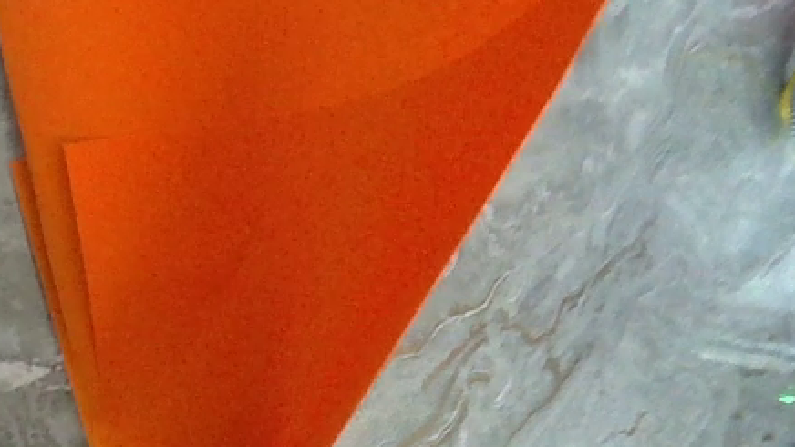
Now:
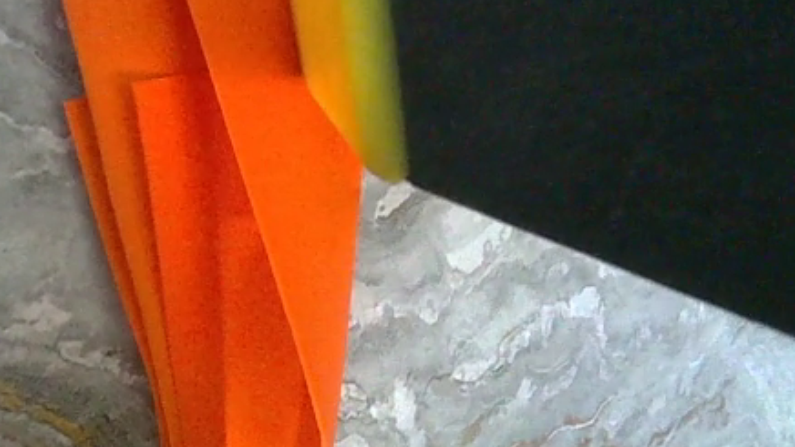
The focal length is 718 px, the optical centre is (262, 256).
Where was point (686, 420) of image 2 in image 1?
[602, 275]
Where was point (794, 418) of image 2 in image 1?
[727, 243]
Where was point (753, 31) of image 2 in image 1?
moved
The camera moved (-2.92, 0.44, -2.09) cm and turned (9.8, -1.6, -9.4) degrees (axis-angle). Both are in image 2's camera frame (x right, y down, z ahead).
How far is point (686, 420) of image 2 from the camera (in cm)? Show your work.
Same point in image 1: (602, 275)
Lens distortion: small
With the camera's turn undone = (602, 275) rotated by (-9.8, 1.6, 9.4) degrees = (618, 460)
Parallax in x = 618 - 686 = -68 px
Pixels from centre = 618 - 262 = 356 px
Depth = (focal length × move right - pixels from centre × move ahead) / parallax = (718 × (-2.92) - 356 × (-2.09)) / (-68) = (-2096.56 - (-744.04)) / (-68) = -1352.52 / (-68) = 19.9 cm
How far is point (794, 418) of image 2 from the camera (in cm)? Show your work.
Same point in image 1: (727, 243)
Lens distortion: too large to triangulate
Depth by eye ≈ 24.7 cm
